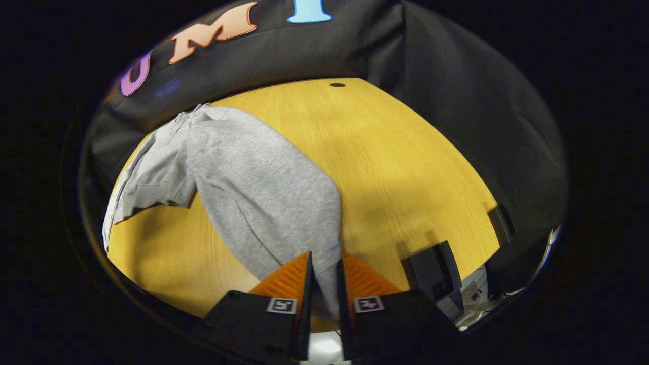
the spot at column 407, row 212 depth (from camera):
19 centimetres
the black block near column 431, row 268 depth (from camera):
13 centimetres
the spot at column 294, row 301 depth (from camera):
6 centimetres
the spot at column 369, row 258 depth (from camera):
16 centimetres
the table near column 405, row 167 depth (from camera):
23 centimetres
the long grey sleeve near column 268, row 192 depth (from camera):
20 centimetres
